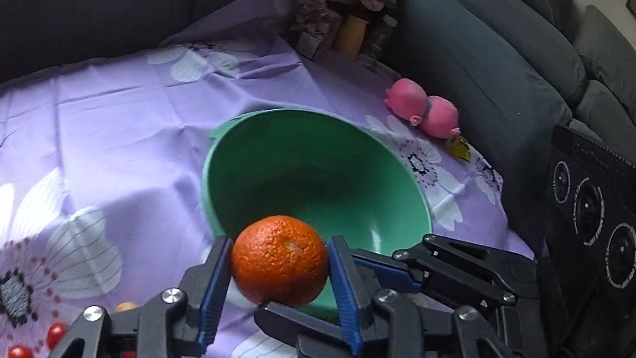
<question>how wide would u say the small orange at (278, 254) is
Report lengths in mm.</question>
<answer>38 mm.</answer>
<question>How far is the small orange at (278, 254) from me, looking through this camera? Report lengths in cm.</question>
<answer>9.8 cm.</answer>
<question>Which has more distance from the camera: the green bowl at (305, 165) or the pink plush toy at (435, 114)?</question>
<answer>The pink plush toy.</answer>
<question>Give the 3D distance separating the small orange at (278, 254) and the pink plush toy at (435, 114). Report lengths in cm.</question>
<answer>54.1 cm.</answer>
